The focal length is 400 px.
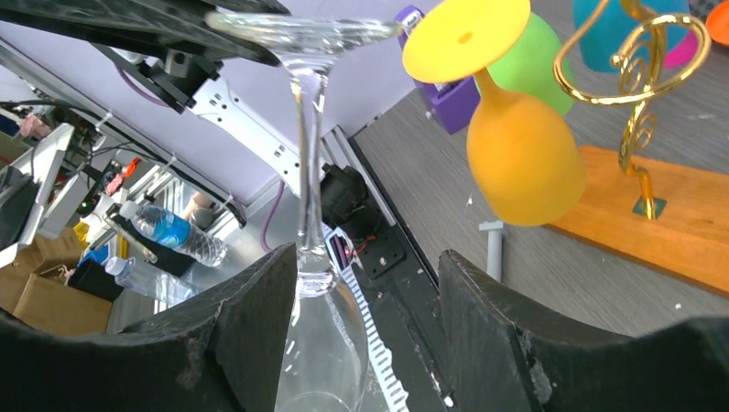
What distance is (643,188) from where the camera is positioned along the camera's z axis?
1.292 ft

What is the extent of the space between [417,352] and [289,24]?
0.458 m

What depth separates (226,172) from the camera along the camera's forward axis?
2.859ft

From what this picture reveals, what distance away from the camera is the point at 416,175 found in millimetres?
679

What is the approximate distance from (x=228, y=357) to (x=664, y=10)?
0.405 metres

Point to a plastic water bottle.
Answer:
(159, 230)

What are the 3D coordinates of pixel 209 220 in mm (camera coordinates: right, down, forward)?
(-382, 35, 981)

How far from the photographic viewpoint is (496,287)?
0.329ft

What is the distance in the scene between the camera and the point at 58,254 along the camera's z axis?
2.946m

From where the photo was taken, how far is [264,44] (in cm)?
13.9

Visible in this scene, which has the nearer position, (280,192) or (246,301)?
(246,301)

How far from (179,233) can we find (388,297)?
0.459 metres

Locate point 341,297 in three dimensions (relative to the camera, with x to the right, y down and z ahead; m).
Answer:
(-0.011, 0.044, 0.189)

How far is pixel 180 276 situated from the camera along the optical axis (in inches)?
35.69

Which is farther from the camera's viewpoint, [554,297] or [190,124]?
[190,124]

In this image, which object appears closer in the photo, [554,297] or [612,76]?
[554,297]

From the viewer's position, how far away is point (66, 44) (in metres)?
0.640

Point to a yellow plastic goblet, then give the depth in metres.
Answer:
[523, 155], 0.267 metres

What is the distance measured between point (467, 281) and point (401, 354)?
0.449 meters
